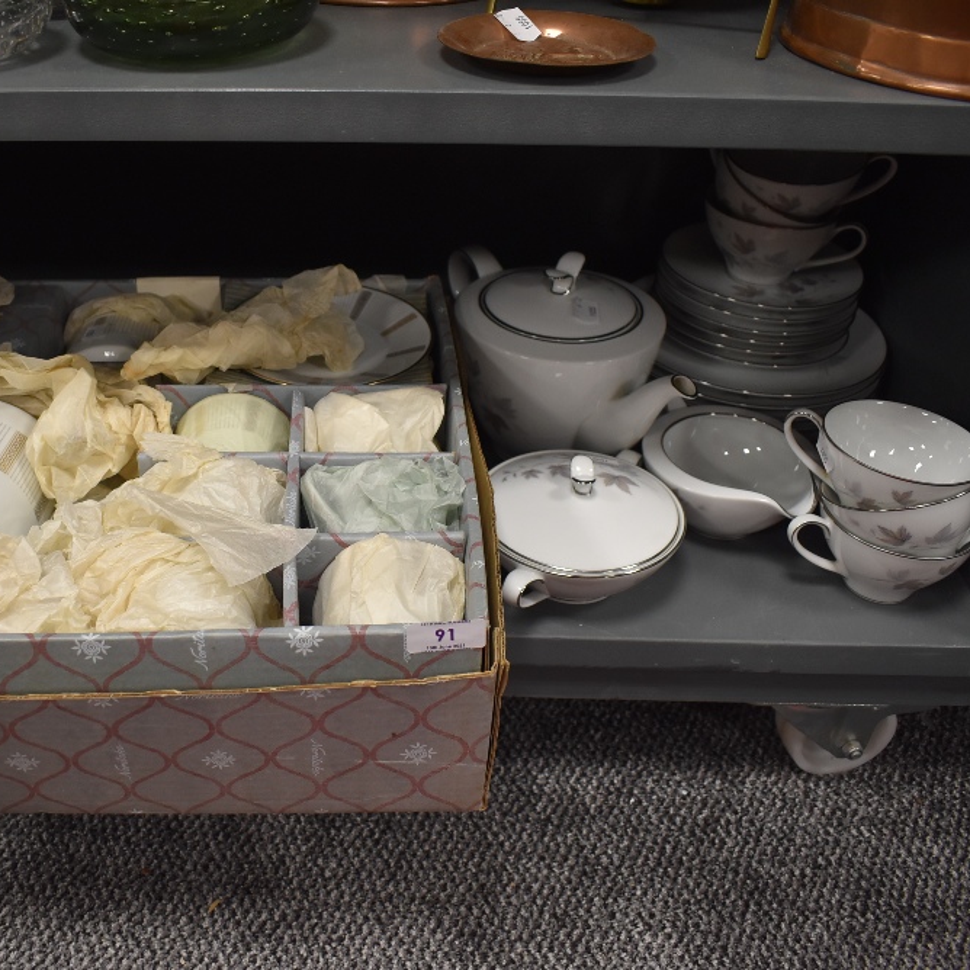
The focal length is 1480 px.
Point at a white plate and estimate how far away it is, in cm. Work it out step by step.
Pixel: (796, 376)
Edges: (659, 365), (886, 356)
Size in pixels = √((886 - 659)² + (365 - 356)²) = 227 px
Physical size ≈ 15.1 cm
Depth = focal length × physical size / size in pixels = 1480 × 15.1 / 227 = 98.4 cm
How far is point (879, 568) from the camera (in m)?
0.87
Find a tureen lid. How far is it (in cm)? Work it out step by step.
Pixel: (584, 513)
Edges: (494, 500), (684, 529)
Size in pixels = √((684 - 494)² + (529 - 500)²) = 192 px
Physical size ≈ 11.5 cm
Depth = focal length × physical size / size in pixels = 1480 × 11.5 / 192 = 88.6 cm
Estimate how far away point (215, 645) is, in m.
0.72
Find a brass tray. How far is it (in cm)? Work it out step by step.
Pixel: (553, 41)
Edges: (439, 38), (654, 45)
Size in pixels = √((654 - 439)² + (45 - 38)²) = 215 px
Physical size ≈ 11.6 cm
Depth = focal length × physical size / size in pixels = 1480 × 11.6 / 215 = 79.9 cm
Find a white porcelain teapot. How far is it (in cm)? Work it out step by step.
Pixel: (558, 356)
Edges: (450, 286), (657, 414)
Size in pixels = √((657 - 450)² + (414 - 286)²) = 243 px
Physical size ≈ 15.1 cm
Depth = focal length × physical size / size in pixels = 1480 × 15.1 / 243 = 92.0 cm
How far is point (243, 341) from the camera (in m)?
0.94
